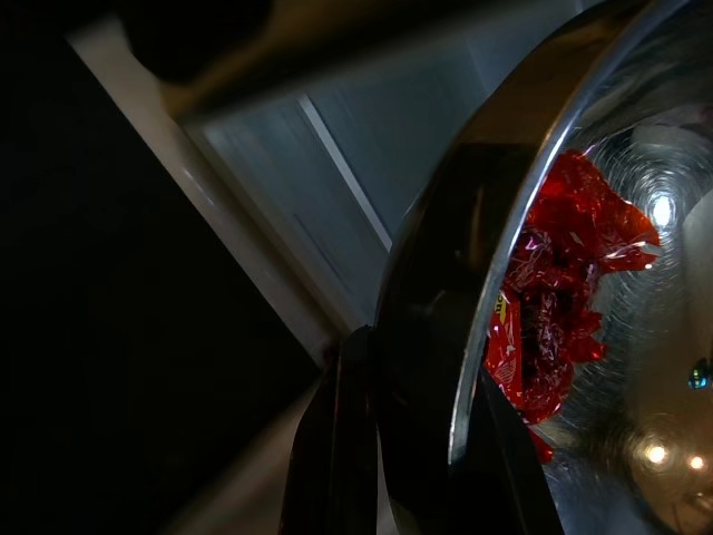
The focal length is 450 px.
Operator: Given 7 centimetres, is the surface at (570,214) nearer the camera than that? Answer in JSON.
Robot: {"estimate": false}
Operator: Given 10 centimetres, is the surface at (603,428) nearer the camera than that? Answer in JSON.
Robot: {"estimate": false}
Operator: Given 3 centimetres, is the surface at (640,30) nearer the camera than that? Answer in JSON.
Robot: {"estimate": false}
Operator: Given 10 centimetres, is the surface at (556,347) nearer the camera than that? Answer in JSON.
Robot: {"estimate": false}
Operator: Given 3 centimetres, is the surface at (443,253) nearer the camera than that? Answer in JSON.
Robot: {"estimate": false}
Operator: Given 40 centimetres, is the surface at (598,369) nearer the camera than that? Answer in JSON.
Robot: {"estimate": true}
